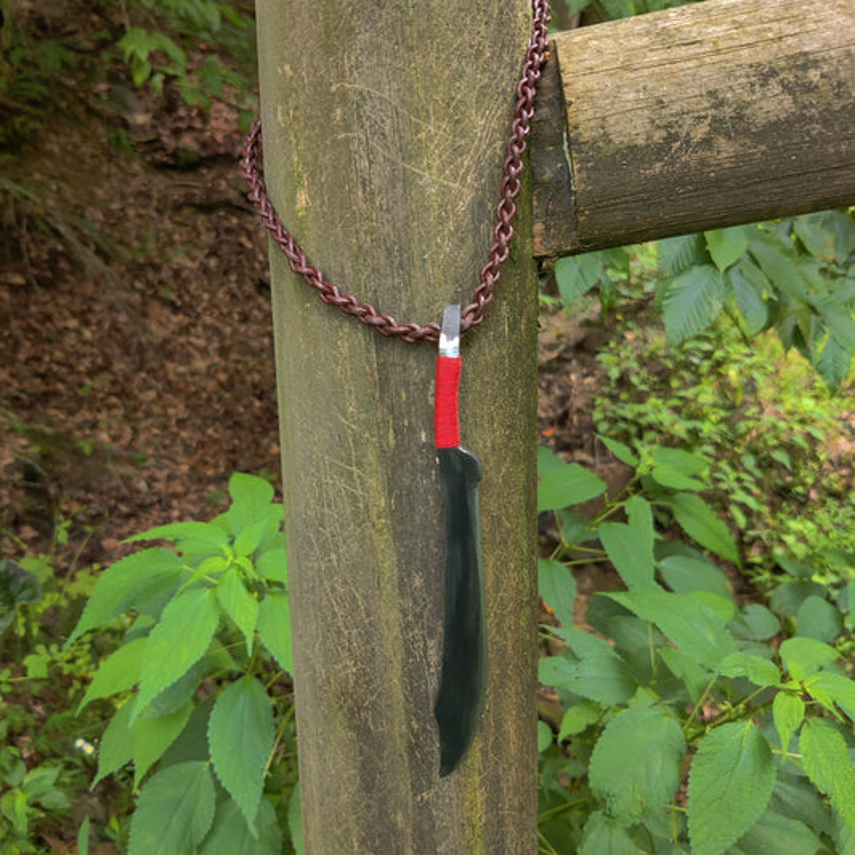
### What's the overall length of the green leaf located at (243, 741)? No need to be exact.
About 0.06 metres

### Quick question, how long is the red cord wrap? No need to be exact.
About 0.03 metres

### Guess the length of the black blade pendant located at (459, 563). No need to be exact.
About 0.15 metres

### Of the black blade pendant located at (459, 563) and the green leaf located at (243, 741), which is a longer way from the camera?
The green leaf

